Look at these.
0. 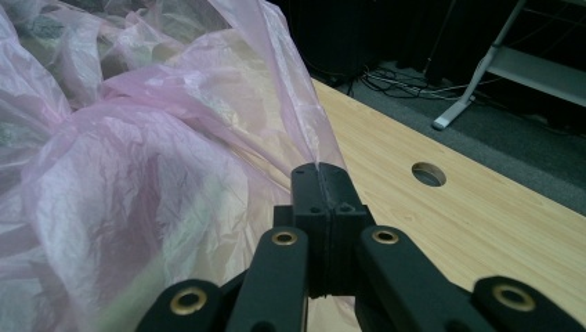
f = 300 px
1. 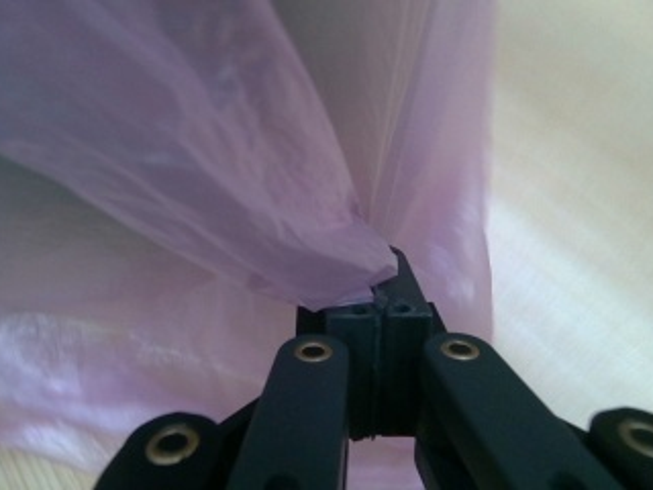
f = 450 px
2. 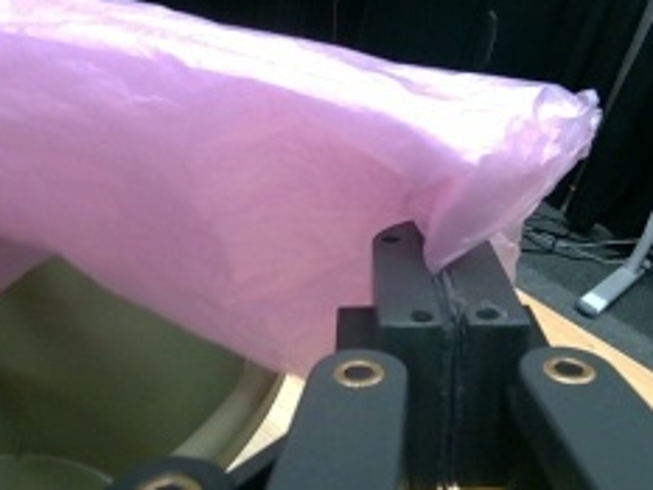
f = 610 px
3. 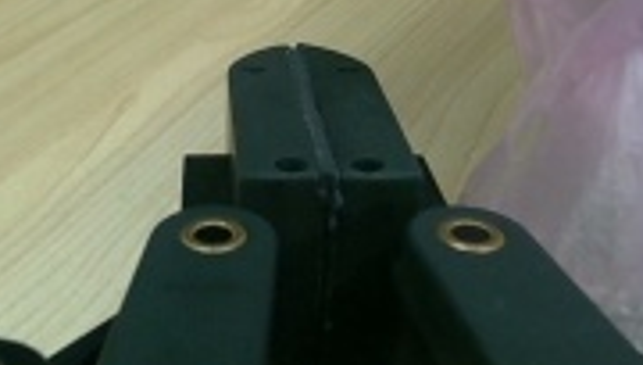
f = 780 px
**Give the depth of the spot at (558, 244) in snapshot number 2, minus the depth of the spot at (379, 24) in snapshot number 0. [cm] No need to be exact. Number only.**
32

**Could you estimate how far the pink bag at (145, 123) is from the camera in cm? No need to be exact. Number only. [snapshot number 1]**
17

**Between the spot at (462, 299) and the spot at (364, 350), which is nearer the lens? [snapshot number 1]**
spot at (364, 350)

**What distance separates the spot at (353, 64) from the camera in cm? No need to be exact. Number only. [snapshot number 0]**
176

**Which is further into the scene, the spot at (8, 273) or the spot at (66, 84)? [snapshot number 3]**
spot at (66, 84)

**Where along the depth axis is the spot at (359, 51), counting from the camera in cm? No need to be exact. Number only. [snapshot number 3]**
34

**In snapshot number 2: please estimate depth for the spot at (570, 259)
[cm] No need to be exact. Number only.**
203

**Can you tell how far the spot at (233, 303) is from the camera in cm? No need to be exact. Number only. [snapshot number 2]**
15

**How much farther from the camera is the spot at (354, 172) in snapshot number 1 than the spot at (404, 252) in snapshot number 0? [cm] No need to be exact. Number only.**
10

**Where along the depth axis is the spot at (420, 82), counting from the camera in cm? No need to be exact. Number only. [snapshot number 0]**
204

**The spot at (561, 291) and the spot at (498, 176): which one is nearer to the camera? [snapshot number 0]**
spot at (561, 291)

